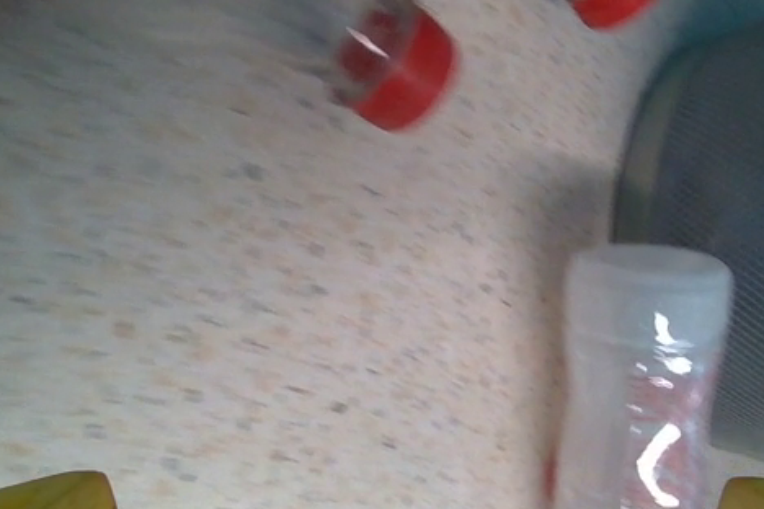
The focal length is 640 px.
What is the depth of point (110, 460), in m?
0.152
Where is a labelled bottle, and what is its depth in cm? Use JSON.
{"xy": [650, 309], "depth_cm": 20.6}
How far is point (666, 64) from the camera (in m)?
0.295
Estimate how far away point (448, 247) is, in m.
0.216
